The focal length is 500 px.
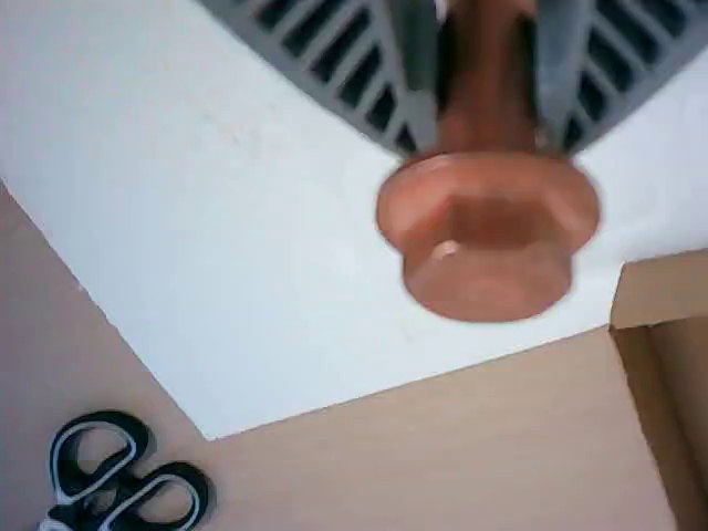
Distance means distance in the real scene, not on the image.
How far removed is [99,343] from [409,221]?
0.321m

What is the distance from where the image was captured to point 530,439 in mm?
313

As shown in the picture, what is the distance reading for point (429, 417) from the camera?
32.1 cm

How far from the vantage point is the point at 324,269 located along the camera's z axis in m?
0.292

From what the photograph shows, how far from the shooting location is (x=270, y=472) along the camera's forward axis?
0.321 metres

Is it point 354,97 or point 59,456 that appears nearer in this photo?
point 354,97

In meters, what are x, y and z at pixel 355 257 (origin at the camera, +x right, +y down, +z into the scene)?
(0.001, -0.005, 0.285)

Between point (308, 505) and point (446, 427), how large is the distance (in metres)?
0.100

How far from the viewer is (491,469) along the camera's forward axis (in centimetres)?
32.3

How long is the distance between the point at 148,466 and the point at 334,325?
14.4 centimetres

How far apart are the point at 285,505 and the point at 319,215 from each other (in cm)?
18.3

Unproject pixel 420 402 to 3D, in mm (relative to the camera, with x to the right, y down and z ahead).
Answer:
(43, 87, 320)

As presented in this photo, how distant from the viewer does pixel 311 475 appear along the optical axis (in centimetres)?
32.4

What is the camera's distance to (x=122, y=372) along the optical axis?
0.334m

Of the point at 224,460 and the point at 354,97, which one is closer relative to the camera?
the point at 354,97

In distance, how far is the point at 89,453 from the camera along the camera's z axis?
1.012 feet

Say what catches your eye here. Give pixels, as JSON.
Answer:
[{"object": "held bolt", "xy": [487, 237]}]
